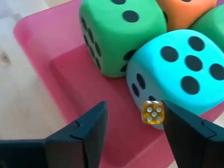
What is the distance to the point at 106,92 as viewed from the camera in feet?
0.659

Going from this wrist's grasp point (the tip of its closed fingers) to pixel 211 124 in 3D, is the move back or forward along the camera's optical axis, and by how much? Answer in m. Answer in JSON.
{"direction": "back", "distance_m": 0.042}

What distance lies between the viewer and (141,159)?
0.561ft

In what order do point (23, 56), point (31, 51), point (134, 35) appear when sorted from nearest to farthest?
point (134, 35) → point (31, 51) → point (23, 56)

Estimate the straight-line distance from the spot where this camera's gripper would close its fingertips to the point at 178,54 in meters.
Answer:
0.066

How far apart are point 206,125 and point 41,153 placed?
65 mm

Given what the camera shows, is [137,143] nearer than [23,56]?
Yes

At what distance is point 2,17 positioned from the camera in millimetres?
241

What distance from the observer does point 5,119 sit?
182 millimetres

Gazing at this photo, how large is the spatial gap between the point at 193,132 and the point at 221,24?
0.146 metres

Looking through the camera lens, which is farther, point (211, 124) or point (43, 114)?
point (43, 114)

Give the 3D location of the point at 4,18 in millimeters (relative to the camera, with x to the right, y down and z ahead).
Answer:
(-162, -99, 241)

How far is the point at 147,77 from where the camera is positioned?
136 millimetres

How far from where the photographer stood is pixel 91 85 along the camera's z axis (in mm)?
204

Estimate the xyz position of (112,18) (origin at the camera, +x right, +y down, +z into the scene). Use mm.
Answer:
(1, -62, 145)

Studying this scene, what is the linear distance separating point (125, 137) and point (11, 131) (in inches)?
5.06

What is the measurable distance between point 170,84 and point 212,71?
0.042m

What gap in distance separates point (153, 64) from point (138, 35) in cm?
3.3

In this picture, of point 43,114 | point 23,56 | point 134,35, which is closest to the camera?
point 134,35

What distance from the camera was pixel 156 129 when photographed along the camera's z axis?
0.606 feet

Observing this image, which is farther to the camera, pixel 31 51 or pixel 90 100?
pixel 90 100

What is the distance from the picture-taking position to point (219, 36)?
148 mm

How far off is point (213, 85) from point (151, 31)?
75mm

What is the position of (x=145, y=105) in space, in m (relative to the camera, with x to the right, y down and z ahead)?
(0.022, 0.014, 0.100)

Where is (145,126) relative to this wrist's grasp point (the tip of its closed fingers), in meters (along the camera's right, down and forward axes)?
(0.024, 0.034, 0.077)

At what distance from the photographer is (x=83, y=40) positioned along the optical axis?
0.752 ft

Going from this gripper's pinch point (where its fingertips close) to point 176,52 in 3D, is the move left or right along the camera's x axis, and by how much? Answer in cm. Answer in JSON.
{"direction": "right", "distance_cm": 4.0}
